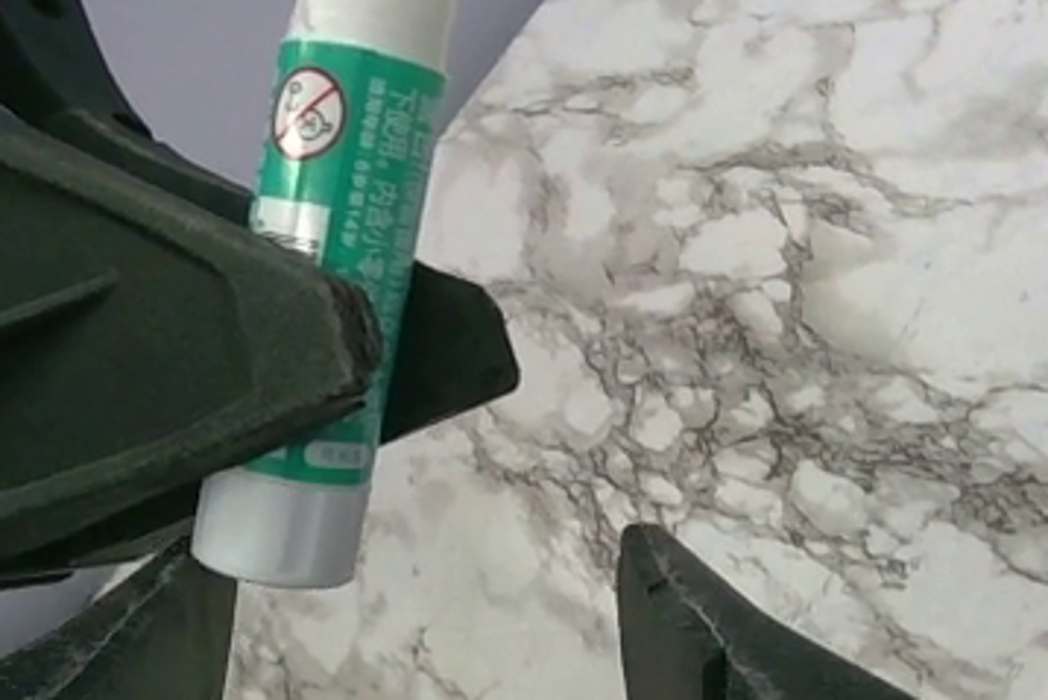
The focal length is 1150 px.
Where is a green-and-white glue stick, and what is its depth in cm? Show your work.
Position in the image: (343, 188)
Edges: (264, 236), (411, 262)
Size in pixels = √((411 - 264)² + (262 - 236)²) = 149 px
True size ≈ 1.6 cm
Depth = focal length · true size / size in pixels = 1150 · 1.6 / 149 = 12.3 cm
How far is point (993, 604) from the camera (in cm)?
39.1
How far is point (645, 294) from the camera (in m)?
0.564
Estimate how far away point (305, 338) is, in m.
0.116
